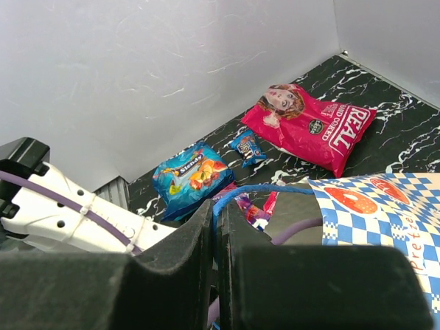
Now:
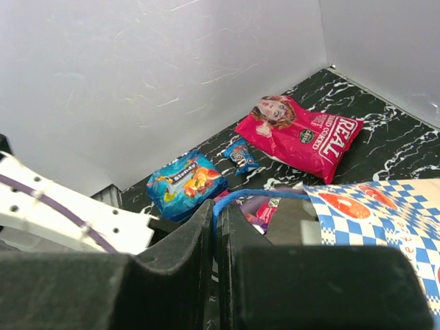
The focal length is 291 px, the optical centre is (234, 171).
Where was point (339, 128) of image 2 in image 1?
[350, 117]
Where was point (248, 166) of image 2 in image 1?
[255, 158]
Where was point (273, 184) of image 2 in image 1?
[280, 176]
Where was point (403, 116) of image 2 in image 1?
[419, 104]
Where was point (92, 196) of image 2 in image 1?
[100, 188]
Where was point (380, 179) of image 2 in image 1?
[394, 171]
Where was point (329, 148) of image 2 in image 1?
[339, 139]
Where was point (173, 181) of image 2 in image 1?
[179, 174]
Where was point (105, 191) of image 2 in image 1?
[113, 183]
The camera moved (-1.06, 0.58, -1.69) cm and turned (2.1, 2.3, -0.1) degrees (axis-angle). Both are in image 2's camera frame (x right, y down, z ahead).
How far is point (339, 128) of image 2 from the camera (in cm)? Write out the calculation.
Match in image 1: (350, 117)
Lens distortion: small
Without the rotation = (350, 117) rotated by (-2.1, -2.3, 0.1) degrees = (336, 129)
Shift in x = 336 - 339 = -3 px, too small to triangulate
Depth by eye ≈ 62.2 cm
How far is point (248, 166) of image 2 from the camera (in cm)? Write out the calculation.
Match in image 1: (255, 158)
Lens distortion: small
Without the rotation = (255, 158) rotated by (-2.1, -2.3, 0.1) degrees = (243, 169)
Shift in x = 243 - 248 = -5 px, too small to triangulate
Depth by eye ≈ 67.8 cm
